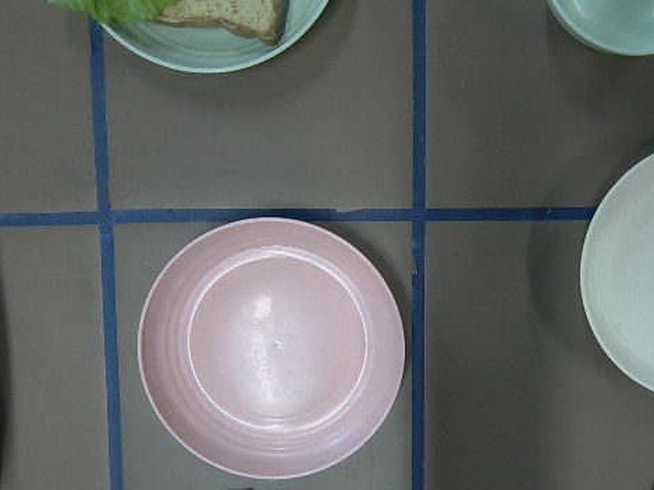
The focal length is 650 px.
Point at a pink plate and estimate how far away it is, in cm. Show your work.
Location: (273, 336)
Opposite edges: (138, 348), (404, 348)
Apparent span = 404 - 138 = 266 px
Real span ~ 20.4 cm
Depth = focal length * real span / apparent span = 650 * 20.4 / 266 = 49.8 cm
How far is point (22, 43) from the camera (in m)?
0.484
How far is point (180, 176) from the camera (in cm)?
49.7
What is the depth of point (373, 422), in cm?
50.1
